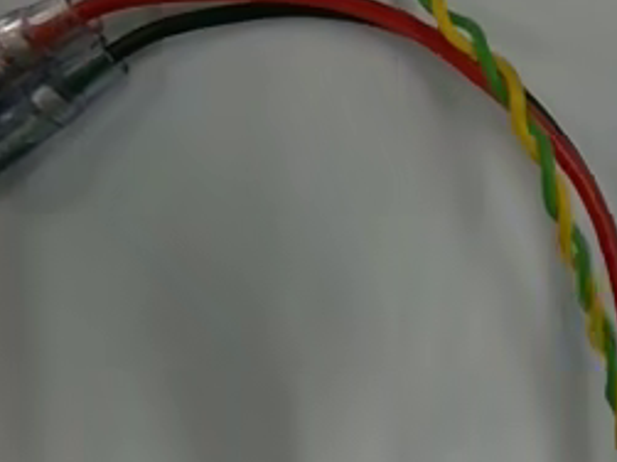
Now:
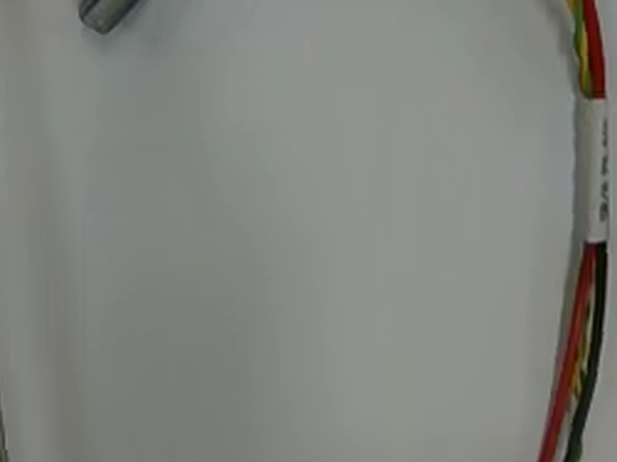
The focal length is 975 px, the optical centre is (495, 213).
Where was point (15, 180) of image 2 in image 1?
out of view
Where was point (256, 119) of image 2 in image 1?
[318, 428]
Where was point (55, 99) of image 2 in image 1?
[52, 386]
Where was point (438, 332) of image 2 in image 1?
out of view
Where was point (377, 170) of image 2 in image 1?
out of view
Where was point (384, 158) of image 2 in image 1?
out of view
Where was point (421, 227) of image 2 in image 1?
out of view
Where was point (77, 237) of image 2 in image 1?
out of view
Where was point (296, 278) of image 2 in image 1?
out of view
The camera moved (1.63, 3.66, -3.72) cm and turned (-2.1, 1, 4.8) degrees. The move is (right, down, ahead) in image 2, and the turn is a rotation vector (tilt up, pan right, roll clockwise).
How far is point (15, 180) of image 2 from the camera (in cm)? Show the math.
In image 1: out of view, so can't triangulate
Estimated depth: about 14.8 cm
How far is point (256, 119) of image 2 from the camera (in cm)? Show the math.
In image 1: (318, 428)
Lens distortion: small
With the camera's turn undone = (318, 428) rotated by (2.1, -1, -4.8) degrees = (319, 406)
Disparity in y = 406 - 119 = 287 px
Pixels from centre = 406 - 213 = 193 px
Depth = (focal length * move down - pixels from centre * move ahead) / disparity = (975 * 3.66 - 193 * (-3.72)) / 287 = (3568.5 - (-717.96)) / 287 = 4286.46 / 287 = 14.9 cm
